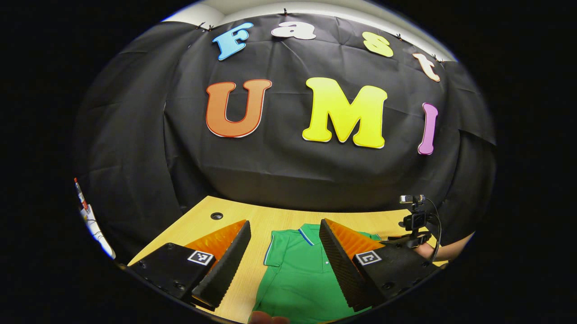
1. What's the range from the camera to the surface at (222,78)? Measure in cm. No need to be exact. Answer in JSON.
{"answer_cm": 50}
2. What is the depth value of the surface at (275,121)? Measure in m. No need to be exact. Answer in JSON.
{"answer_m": 0.53}
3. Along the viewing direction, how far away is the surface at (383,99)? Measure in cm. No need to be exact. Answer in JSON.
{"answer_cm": 44}
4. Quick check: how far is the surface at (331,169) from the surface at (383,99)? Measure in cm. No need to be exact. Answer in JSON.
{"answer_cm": 41}
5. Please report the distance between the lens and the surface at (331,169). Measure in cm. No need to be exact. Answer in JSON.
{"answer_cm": 54}
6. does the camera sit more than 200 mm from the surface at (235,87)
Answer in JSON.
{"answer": true}
